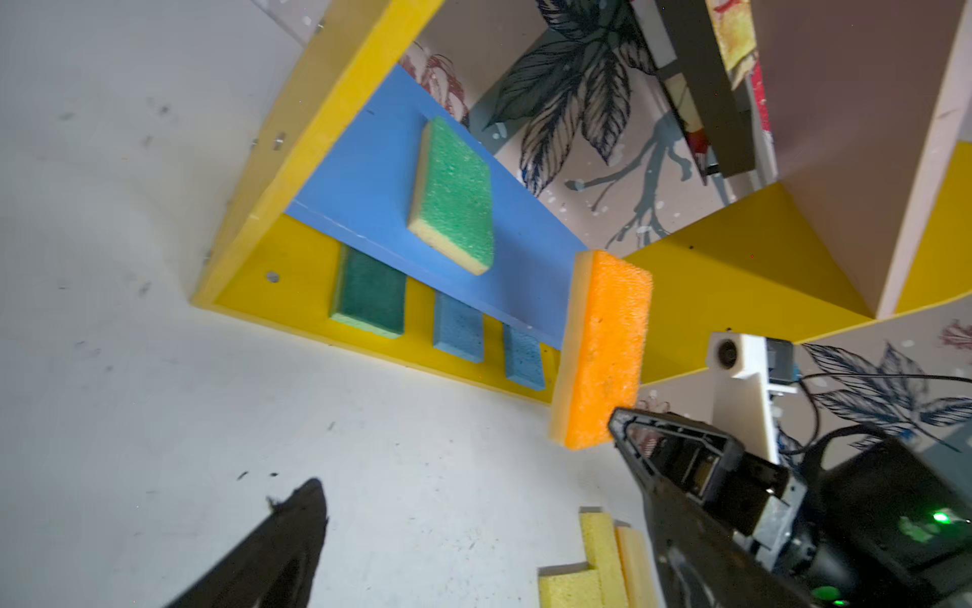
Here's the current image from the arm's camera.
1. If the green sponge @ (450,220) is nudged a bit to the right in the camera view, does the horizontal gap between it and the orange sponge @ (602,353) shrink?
yes
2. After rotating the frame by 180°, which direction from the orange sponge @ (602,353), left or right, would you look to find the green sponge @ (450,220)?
right
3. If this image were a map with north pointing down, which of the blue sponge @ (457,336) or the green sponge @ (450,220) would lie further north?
the blue sponge
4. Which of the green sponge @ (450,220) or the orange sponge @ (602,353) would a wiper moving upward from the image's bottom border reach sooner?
the orange sponge
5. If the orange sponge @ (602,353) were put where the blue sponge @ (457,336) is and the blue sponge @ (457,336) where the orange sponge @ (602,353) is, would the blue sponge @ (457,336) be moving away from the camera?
no
